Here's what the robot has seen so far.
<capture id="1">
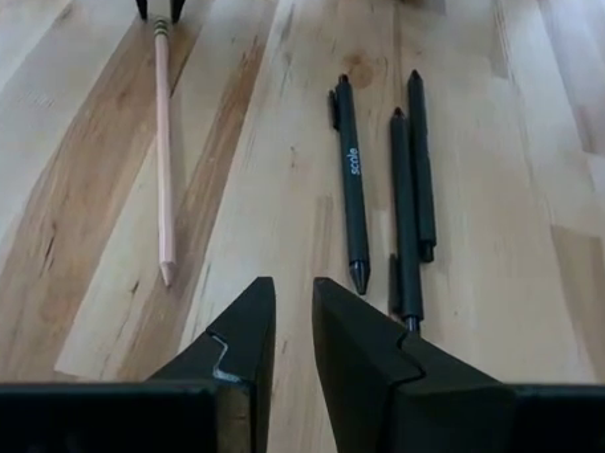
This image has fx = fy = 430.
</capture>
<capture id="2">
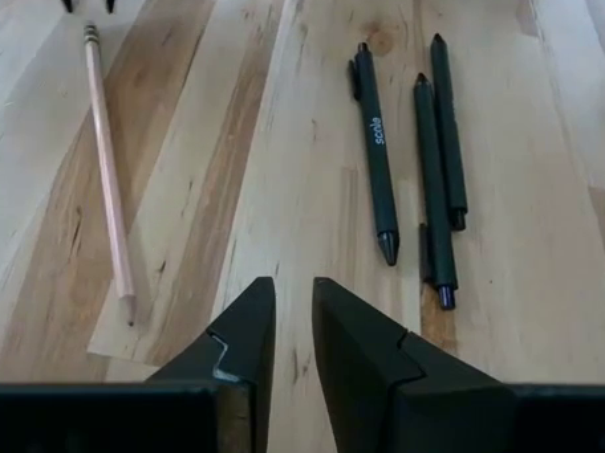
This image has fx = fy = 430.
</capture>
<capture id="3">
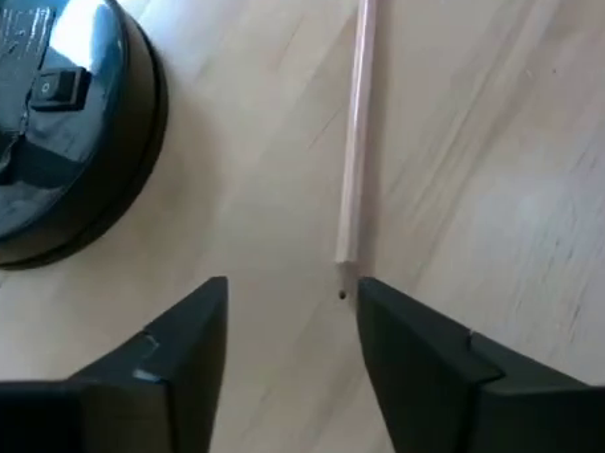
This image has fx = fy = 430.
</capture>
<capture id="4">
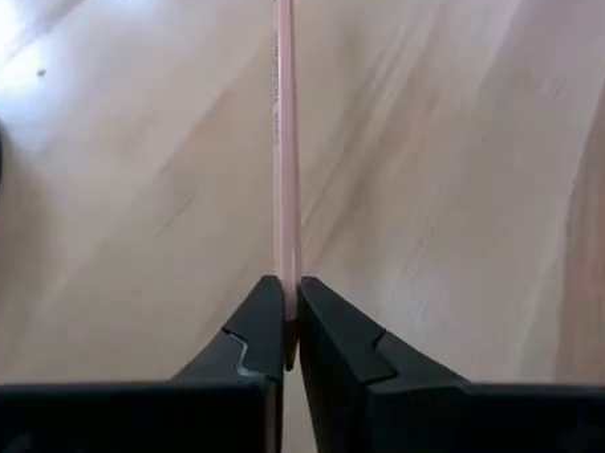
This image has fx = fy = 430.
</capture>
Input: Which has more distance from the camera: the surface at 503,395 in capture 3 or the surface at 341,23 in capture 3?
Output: The surface at 341,23 in capture 3.
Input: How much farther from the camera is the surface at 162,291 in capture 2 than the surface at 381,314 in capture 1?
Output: 0.086 m.
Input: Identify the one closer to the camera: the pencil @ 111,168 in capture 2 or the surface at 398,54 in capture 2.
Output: The pencil @ 111,168 in capture 2.
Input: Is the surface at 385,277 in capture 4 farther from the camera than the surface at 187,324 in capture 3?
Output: Yep.
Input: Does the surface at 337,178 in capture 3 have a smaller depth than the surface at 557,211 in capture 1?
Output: Yep.
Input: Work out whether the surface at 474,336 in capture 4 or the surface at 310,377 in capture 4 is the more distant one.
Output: The surface at 474,336 in capture 4.
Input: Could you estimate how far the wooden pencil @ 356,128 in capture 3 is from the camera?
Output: 0.151 m.
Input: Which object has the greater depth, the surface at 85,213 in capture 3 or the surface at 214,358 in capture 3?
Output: The surface at 85,213 in capture 3.
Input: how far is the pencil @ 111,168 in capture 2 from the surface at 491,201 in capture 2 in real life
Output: 0.189 m.
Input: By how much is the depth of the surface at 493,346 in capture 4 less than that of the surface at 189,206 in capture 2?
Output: 0.064 m.
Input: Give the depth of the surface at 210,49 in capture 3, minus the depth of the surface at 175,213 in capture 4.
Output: 0.032 m.
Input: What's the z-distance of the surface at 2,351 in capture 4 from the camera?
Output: 0.117 m.
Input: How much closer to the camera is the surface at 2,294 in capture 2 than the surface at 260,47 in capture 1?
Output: 0.121 m.
